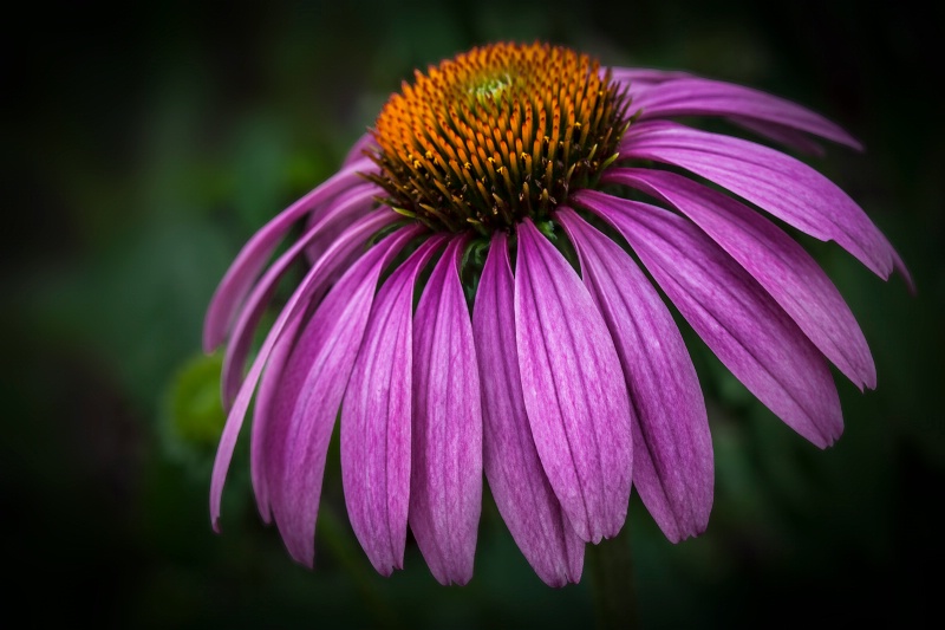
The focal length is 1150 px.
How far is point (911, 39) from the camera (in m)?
0.18
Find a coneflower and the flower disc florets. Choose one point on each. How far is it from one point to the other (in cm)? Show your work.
Coneflower: at (535, 309), depth ~ 13.0 cm
Flower disc florets: at (497, 136), depth ~ 15.0 cm
Difference across the image ~ 2.3 cm
Depth difference = 15.0 - 13.0 = 2.0 cm
Straight-line distance = sqrt(difference across the image**2 + depth difference**2) = sqrt(2.3**2 + 2.0**2) = 3.0 cm
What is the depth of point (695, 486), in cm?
12.4
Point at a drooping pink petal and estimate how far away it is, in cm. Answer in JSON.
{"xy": [515, 434], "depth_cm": 12.8}
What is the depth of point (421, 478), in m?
0.13
